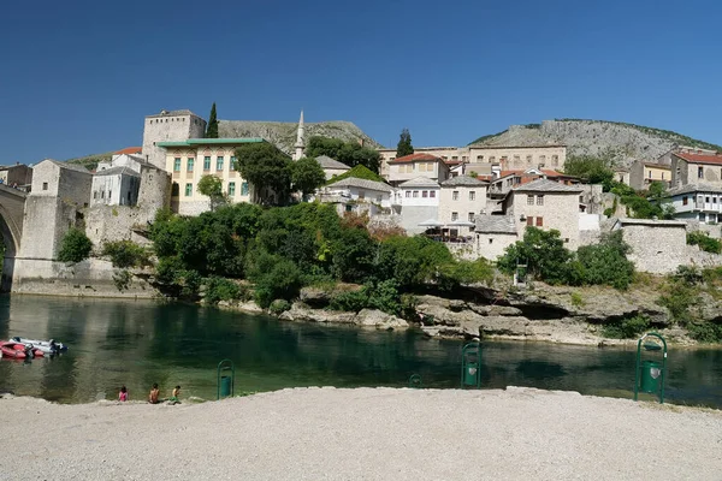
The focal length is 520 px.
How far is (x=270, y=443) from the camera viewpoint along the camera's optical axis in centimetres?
1042

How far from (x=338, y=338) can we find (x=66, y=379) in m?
15.9

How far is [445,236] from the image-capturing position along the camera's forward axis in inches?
1720

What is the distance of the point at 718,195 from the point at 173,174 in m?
51.9

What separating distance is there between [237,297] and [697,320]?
115 feet

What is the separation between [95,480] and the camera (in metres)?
8.40

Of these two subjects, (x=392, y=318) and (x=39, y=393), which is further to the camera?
(x=392, y=318)

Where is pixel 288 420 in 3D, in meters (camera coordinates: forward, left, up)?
(12.28, 1.73, -4.27)

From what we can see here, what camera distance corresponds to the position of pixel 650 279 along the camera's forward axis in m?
38.1

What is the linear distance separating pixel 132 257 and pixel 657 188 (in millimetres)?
51273

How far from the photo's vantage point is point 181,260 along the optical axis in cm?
4712

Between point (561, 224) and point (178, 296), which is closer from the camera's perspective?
point (561, 224)

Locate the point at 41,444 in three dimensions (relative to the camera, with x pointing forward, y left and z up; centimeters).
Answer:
(1064, 657, -419)

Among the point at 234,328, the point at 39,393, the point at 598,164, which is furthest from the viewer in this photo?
the point at 598,164

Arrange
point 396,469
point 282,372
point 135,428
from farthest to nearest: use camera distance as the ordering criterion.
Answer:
1. point 282,372
2. point 135,428
3. point 396,469

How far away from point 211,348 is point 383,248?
16.9 metres

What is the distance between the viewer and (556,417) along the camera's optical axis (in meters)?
12.9

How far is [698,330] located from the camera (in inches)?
1384

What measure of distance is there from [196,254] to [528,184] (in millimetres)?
29692

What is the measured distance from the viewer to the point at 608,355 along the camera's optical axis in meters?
30.2

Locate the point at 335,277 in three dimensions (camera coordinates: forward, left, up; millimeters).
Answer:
(42594, 2130, -3021)

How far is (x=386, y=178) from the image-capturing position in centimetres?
6675
